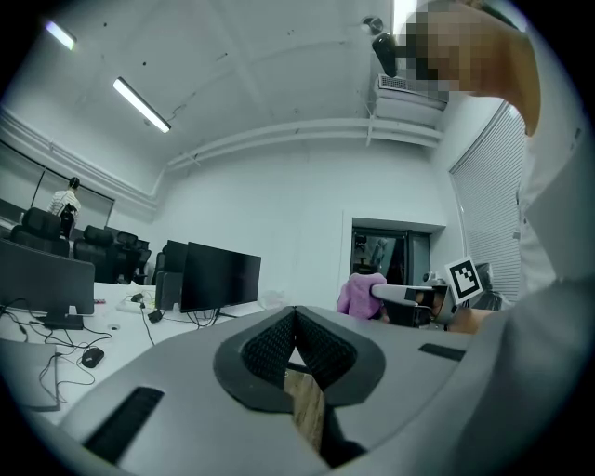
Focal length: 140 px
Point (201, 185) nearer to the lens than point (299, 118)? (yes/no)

No.

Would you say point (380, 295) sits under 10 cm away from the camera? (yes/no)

No.

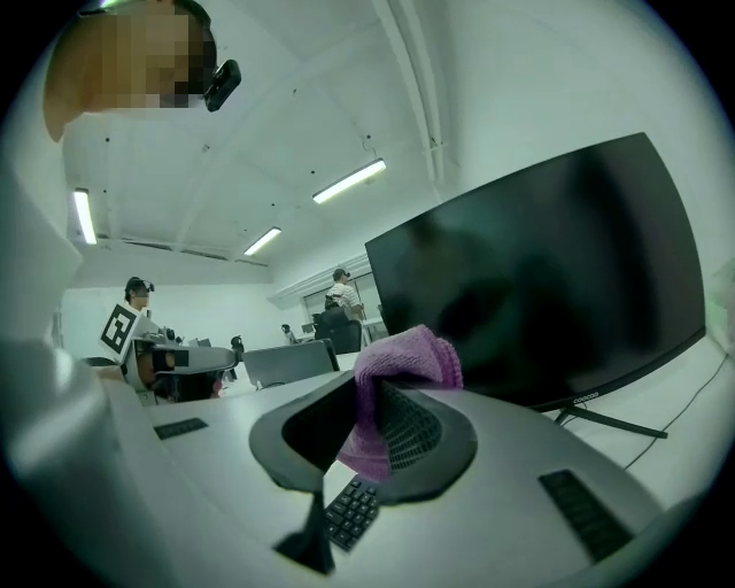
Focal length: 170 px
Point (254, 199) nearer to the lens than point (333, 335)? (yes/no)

No.

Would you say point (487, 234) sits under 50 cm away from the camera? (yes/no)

Yes.

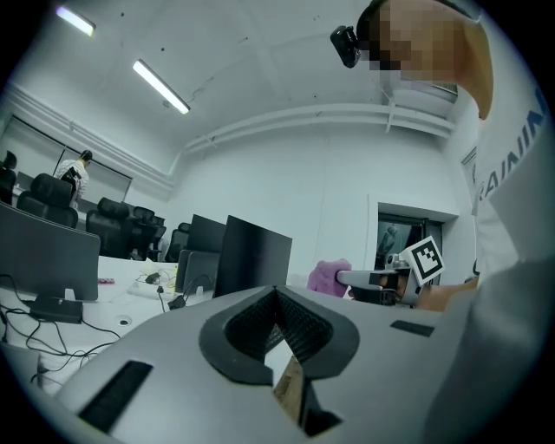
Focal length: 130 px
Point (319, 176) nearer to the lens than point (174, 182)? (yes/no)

Yes.

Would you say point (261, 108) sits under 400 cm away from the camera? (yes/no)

Yes.

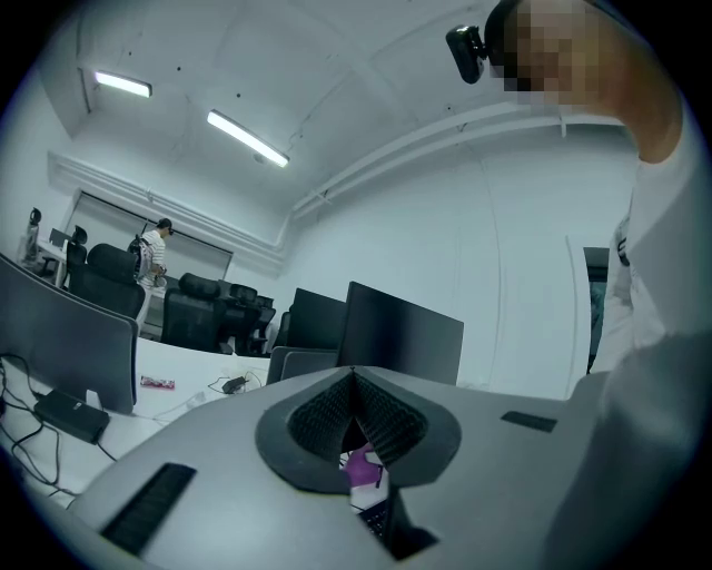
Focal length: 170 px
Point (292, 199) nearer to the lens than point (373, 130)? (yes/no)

No.

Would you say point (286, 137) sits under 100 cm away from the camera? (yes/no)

No.

